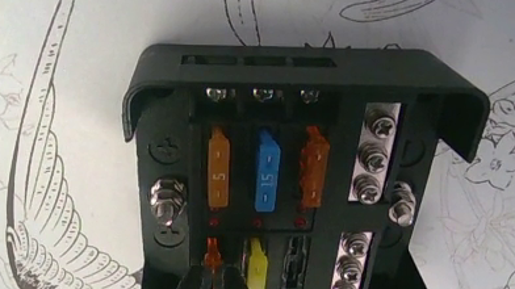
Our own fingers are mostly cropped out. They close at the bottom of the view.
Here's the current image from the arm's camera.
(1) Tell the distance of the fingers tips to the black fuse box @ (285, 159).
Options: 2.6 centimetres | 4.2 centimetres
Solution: 4.2 centimetres
